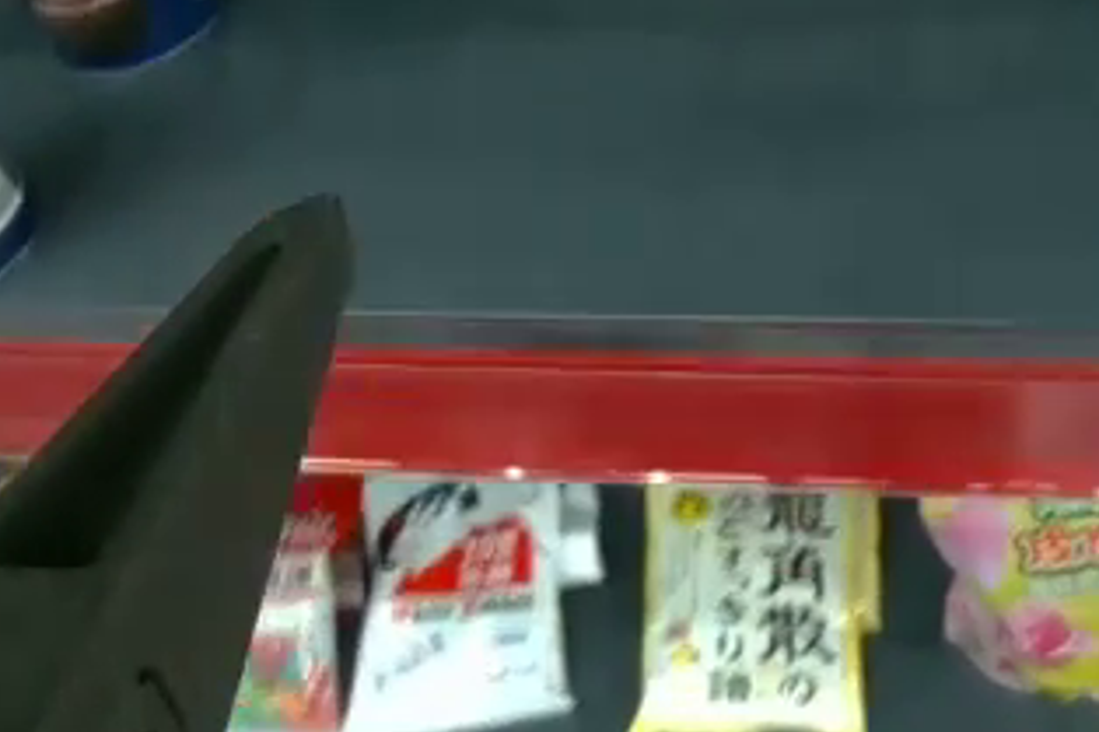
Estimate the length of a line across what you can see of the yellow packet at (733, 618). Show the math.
True size ≈ 12.2 cm
Endpoints: (647, 617), (857, 620)
Size in the image = √((857 − 647)² + (620 − 617)²) = 210 px
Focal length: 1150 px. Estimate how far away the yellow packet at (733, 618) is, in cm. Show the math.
Distance from the camera = focal length × true size ÷ size in the image = 1150 × 12.2 ÷ 210 = 66.8 cm
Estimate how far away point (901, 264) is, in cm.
30.9
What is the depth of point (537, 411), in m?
0.321
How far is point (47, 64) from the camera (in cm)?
43.5
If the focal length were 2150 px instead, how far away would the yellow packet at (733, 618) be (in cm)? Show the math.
Distance from the camera = focal length × true size ÷ size in the image = 2150 × 12.2 ÷ 210 = 124.9 cm
